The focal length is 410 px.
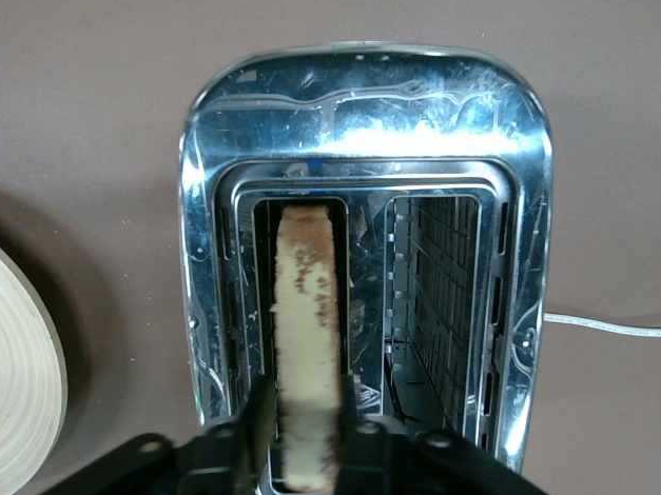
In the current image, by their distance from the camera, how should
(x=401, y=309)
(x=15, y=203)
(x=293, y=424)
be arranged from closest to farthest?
(x=293, y=424) < (x=401, y=309) < (x=15, y=203)

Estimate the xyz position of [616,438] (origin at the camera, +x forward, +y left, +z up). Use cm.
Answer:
(39.1, -27.8, -18.7)

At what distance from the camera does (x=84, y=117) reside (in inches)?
12.71

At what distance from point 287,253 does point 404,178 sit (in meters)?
0.05

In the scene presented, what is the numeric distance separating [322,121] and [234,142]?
3.3cm

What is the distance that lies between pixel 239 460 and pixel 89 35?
33.5 centimetres

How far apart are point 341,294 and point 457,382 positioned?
0.08 meters

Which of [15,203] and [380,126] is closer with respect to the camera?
[380,126]

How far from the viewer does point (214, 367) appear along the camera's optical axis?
17.5 centimetres

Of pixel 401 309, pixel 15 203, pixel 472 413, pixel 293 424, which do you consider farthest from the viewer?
pixel 15 203

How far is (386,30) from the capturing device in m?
0.31

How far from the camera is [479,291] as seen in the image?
17.5 centimetres

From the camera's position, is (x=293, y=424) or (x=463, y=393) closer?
(x=293, y=424)

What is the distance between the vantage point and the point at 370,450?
10.6 cm

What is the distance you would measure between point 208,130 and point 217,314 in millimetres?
74

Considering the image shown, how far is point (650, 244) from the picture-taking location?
1.136 feet

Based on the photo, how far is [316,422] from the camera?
14.4 cm

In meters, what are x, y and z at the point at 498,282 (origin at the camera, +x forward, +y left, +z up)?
(0.172, -0.071, -0.015)

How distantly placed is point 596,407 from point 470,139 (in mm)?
361

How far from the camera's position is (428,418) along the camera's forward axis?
239 mm

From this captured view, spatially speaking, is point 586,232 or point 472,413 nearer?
point 472,413

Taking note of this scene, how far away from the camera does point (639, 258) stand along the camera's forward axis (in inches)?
13.75

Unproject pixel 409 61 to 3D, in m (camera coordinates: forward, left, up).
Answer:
(0.149, -0.029, 0.068)
